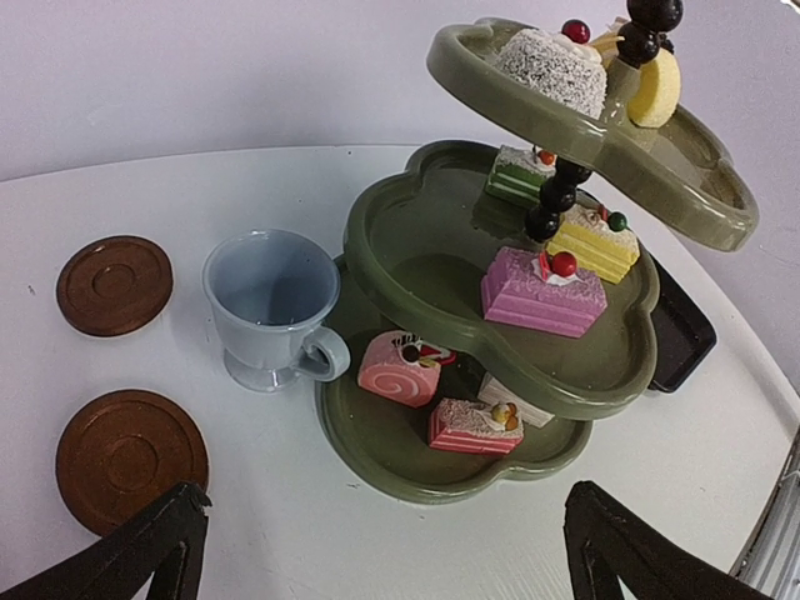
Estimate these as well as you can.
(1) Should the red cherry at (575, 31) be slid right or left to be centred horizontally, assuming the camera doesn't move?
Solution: Left.
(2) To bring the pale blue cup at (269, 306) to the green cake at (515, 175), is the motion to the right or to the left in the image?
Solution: Right.
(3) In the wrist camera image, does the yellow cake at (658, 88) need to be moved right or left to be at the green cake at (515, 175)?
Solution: Left.
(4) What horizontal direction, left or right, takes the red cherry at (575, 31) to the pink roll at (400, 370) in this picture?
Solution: Left.
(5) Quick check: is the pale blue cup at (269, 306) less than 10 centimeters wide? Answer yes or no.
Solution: Yes.
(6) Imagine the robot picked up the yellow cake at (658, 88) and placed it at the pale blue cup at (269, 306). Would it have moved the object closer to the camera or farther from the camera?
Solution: Farther.
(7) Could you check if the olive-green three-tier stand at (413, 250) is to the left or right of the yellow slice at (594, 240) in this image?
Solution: Left.
